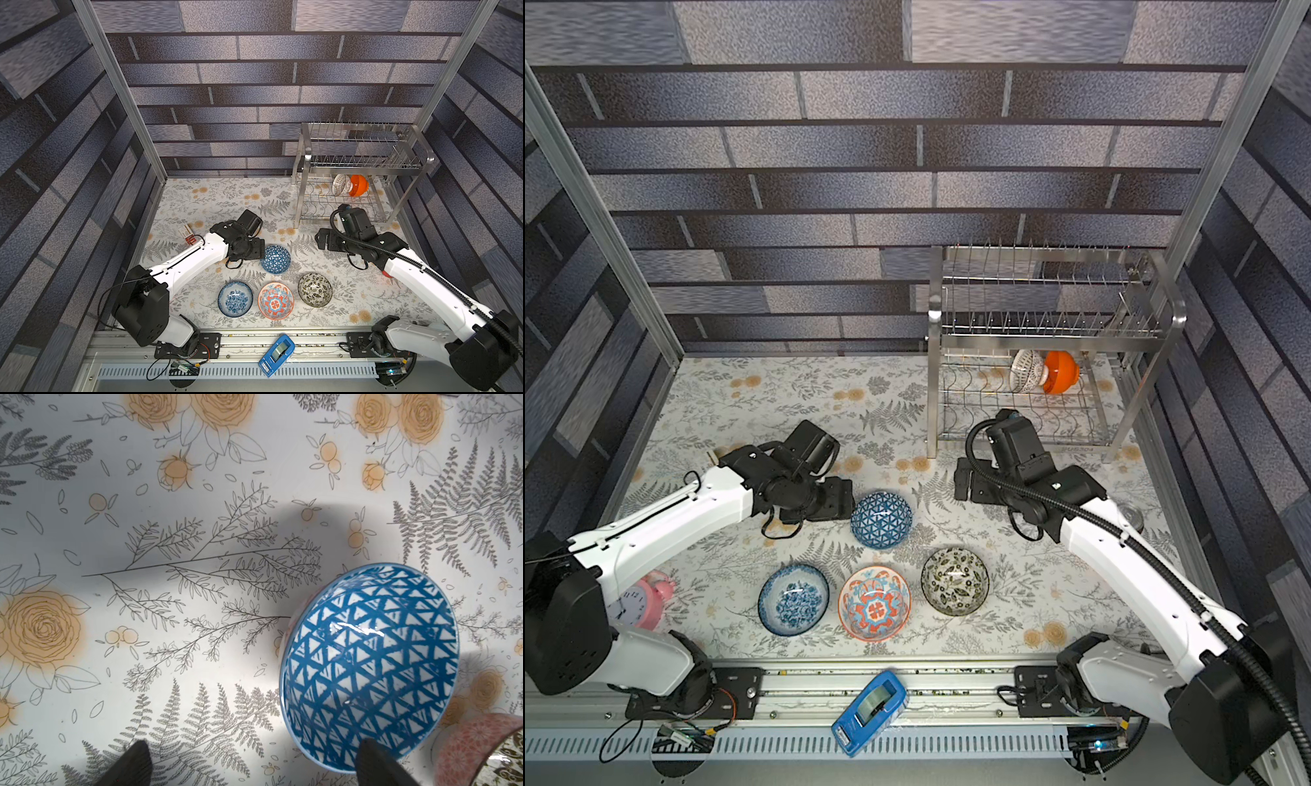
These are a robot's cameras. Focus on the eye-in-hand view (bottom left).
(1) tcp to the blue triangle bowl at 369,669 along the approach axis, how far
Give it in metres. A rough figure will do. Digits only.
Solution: 0.09
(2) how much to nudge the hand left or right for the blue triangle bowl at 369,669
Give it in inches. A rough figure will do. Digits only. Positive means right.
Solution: +3
